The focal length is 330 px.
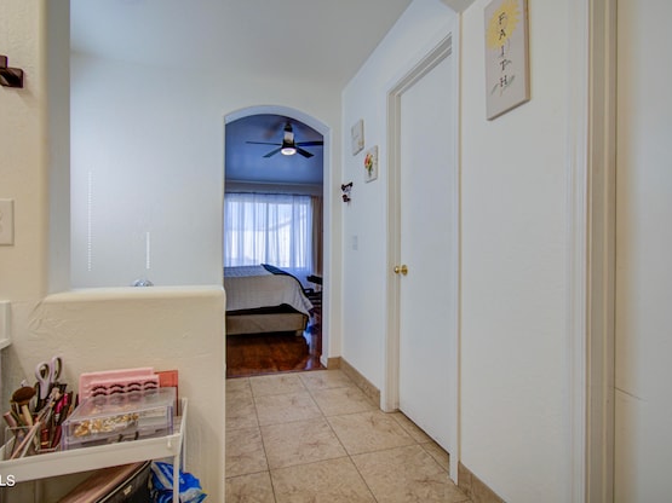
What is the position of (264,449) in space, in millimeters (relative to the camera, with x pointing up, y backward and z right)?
(-1021, -1700, -373)

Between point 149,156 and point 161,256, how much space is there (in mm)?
758

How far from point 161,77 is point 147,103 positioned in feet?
0.75

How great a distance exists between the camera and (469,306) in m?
1.47

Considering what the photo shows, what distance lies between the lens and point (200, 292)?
3.14 ft

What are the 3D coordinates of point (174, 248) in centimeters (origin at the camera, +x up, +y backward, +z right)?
(2, -248, -124)

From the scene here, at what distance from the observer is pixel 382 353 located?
217cm

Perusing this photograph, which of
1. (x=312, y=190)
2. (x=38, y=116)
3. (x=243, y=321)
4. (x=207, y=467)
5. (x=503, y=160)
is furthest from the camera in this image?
(x=312, y=190)

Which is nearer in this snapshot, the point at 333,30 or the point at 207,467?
the point at 207,467

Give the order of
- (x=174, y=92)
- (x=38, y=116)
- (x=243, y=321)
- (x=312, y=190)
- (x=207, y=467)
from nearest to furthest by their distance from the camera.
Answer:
(x=38, y=116)
(x=207, y=467)
(x=174, y=92)
(x=243, y=321)
(x=312, y=190)

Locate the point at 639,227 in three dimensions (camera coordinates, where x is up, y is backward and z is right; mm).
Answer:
(63, -927, 800)

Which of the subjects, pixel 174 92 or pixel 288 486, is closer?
pixel 288 486

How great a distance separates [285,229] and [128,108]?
4841mm

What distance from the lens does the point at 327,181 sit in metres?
2.94

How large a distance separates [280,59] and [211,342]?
219 cm

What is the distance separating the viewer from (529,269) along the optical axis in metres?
1.18

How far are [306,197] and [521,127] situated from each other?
633 centimetres

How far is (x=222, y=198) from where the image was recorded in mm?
2590

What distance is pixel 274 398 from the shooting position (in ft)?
7.50

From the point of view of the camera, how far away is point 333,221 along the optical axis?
2.87m

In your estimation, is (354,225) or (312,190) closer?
(354,225)

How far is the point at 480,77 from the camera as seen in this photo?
139 cm

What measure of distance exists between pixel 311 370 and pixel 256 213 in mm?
4748
